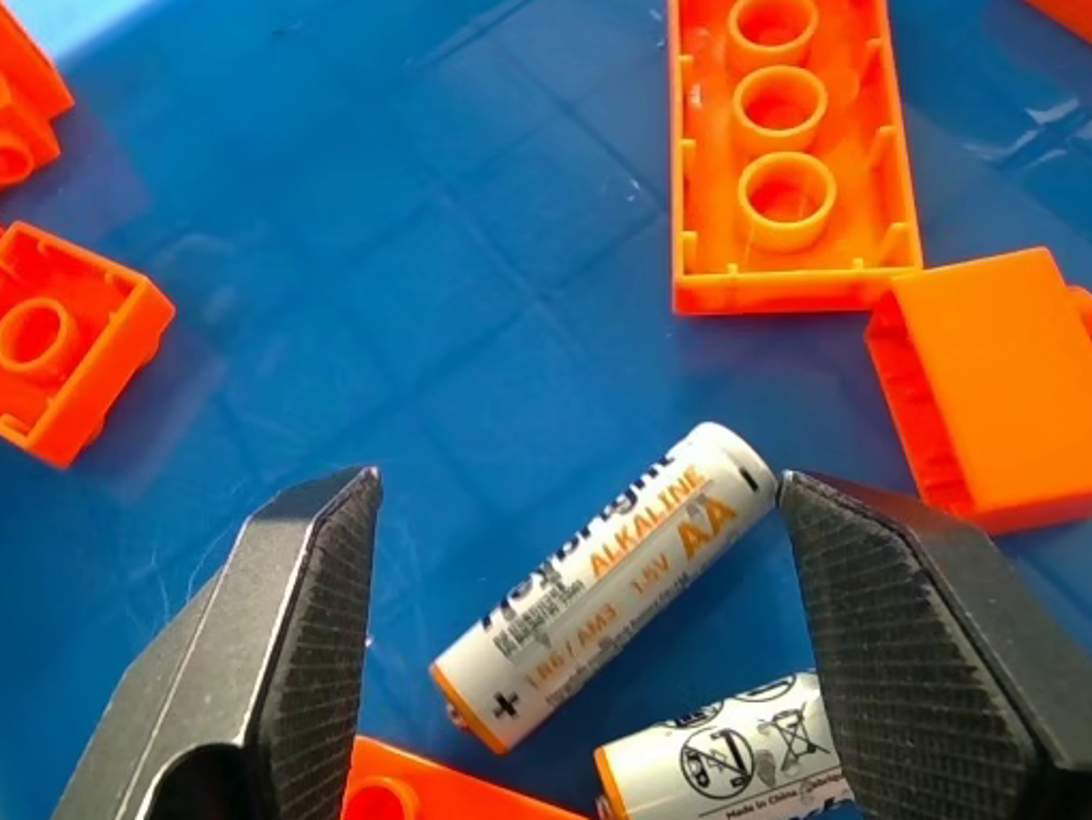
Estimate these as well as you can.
Q1. In this image, is the battery @ (514, 669) narrower than 30 millimetres?
A1. yes

Q2. What's your best estimate of how long the battery @ (514, 669) is?
A2. around 53 millimetres

Q3. Of the two, the blue bin and the battery @ (514, 669), which one is farther back?
A3. the blue bin

